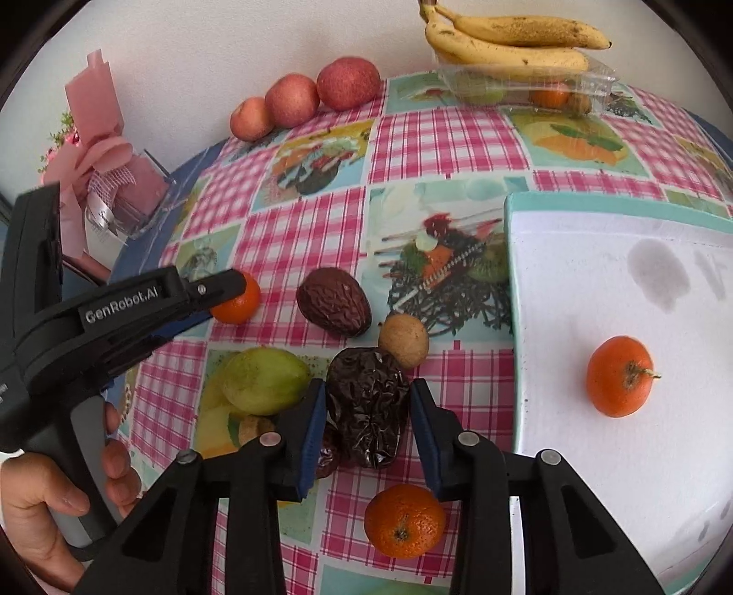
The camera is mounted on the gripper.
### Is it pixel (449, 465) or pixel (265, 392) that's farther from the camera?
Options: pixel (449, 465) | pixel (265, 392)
pixel (265, 392)

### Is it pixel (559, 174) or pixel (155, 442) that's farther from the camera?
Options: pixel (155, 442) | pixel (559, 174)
pixel (155, 442)

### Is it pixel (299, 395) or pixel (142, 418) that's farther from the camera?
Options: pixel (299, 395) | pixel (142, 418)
pixel (142, 418)

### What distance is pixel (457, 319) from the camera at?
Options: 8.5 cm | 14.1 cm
14.1 cm

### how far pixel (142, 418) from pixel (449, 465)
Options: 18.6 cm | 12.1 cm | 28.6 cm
28.6 cm

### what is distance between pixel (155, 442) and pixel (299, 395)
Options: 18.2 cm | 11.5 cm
18.2 cm

